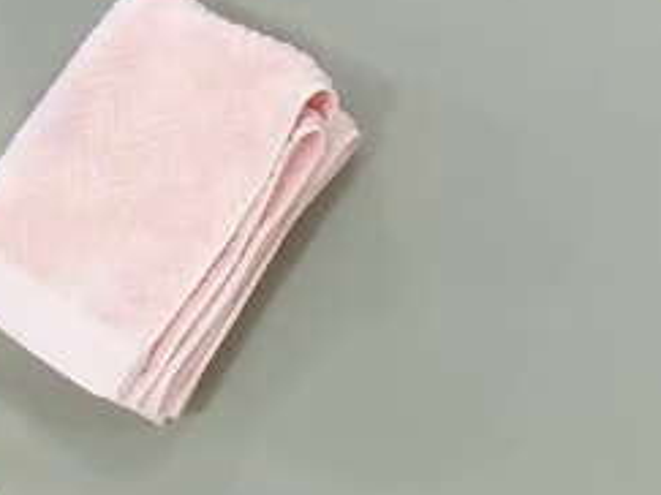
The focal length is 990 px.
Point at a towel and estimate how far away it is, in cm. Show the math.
Position in the image: (118, 240)
Endpoints: (42, 357), (256, 32)
Span in pixels = √((256 − 42)² + (357 − 32)²) = 389 px
Physical span ≈ 25.2 cm
Depth = focal length × physical span ÷ span in pixels = 990 × 25.2 ÷ 389 = 64.1 cm
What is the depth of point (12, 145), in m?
0.626
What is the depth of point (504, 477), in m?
0.650
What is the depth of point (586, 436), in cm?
65.0
